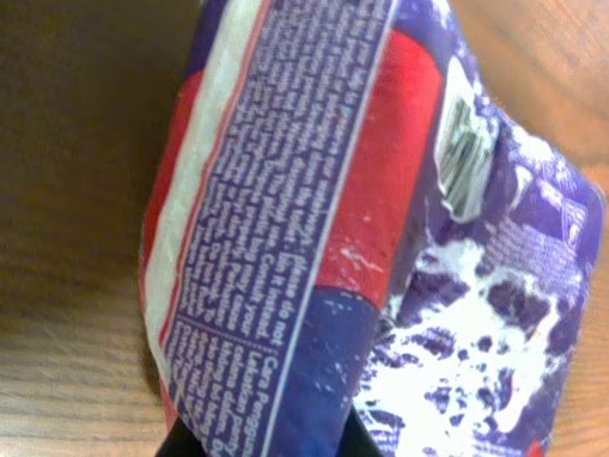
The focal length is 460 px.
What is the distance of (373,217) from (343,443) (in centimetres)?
3.1

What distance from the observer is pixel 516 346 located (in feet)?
0.408

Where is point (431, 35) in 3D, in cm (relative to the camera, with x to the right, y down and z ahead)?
(1.7, -2.7, 6.5)

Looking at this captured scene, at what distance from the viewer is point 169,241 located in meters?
0.067

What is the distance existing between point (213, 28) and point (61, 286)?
74mm

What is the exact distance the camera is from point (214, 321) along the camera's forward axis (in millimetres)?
62

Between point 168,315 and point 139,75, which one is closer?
point 168,315

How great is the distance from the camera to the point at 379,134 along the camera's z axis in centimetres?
6.2

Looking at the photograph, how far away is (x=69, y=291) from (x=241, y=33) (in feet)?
0.256

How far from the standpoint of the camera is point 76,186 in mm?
106

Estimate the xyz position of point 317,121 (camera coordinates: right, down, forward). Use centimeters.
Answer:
(0.2, -1.4, 6.2)

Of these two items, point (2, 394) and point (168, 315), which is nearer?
point (168, 315)

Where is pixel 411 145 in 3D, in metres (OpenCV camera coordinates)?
(0.014, -0.011, 0.063)

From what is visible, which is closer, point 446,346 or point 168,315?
point 168,315

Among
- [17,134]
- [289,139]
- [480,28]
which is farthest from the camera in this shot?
[480,28]

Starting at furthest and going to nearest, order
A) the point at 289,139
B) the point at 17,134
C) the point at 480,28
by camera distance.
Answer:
the point at 480,28 → the point at 17,134 → the point at 289,139

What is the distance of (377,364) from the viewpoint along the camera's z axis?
0.327ft

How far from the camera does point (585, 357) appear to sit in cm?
31.9

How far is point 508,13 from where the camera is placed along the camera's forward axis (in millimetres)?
225

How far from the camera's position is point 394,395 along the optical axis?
4.00 inches
